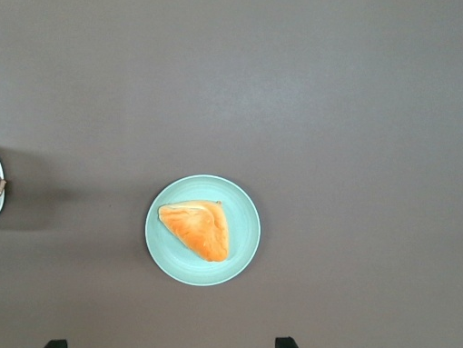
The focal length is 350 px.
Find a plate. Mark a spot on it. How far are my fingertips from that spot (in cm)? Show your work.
Where the fingertips would meet: pixel (175, 335), depth ≈ 15.5 cm
Plate: pixel (172, 255), depth ≈ 62.8 cm
Forward = object depth - fingertip depth = 62.8 - 15.5 = 47.3 cm
Right of the fingertips ≈ -3.6 cm
Down from the fingertips ≈ 1.9 cm
Total distance = √(forward² + right² + down²) = √(47.3² + (-3.6)² + 1.9²) = 47.5 cm
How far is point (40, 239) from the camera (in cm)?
62.9
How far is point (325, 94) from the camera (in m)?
0.58
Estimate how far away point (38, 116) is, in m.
0.58
